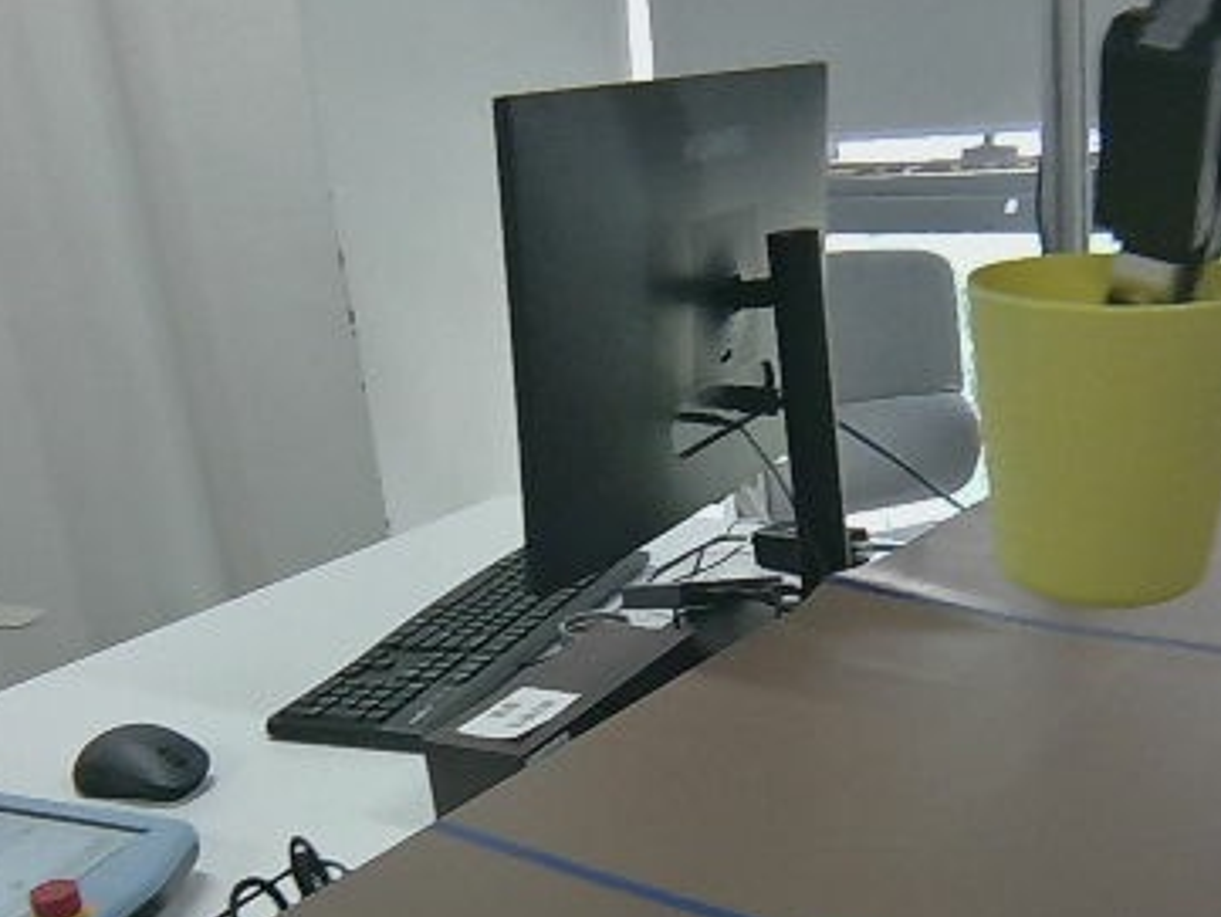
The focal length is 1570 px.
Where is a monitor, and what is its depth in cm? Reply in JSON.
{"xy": [661, 201], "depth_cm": 109.6}
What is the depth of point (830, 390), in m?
1.199
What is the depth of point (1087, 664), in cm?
93.9
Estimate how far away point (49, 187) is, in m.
2.487
